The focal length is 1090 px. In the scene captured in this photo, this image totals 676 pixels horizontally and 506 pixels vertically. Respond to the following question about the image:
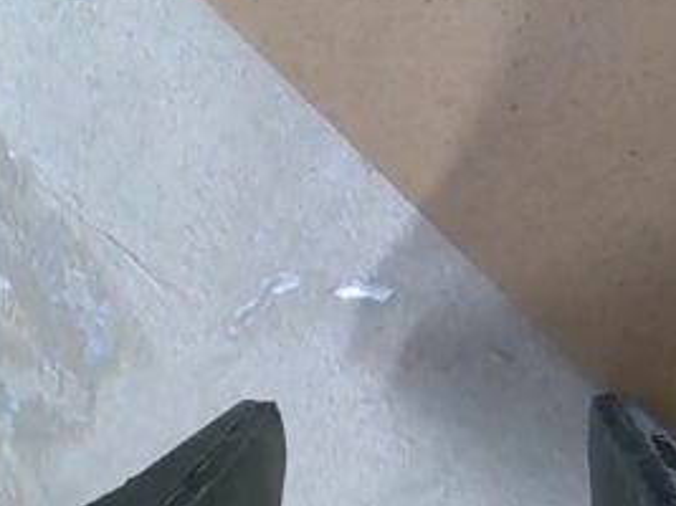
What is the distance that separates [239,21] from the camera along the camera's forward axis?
0.162 m

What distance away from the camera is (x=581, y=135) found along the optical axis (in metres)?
0.139

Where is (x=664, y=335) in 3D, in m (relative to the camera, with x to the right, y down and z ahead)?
(0.043, 0.011, 0.140)

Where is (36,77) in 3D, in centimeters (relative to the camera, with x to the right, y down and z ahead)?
(-4.8, -2.9, 18.7)

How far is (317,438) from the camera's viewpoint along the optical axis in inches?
6.92

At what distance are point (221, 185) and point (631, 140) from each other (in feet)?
0.218

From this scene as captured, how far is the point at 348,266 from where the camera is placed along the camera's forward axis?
16.4 centimetres

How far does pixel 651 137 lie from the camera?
5.27 inches

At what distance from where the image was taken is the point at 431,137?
0.493 ft

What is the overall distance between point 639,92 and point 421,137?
0.032 meters

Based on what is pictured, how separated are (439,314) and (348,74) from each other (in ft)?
0.120

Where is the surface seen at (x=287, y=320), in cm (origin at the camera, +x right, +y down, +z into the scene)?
(-0.7, 1.0, 17.3)

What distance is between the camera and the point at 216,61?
6.56 inches

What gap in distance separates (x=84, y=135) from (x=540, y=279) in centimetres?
8.1

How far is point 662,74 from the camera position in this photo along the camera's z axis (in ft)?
0.430

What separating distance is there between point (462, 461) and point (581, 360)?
0.027 m

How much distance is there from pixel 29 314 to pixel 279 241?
5.8 cm

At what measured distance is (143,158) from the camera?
179 mm
